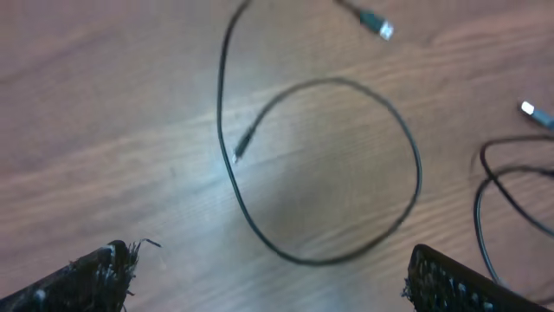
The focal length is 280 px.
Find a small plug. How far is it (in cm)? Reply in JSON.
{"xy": [247, 137], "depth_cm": 30.4}
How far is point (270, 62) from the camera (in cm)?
31.1
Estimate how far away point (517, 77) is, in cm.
32.7
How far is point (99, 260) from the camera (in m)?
0.075
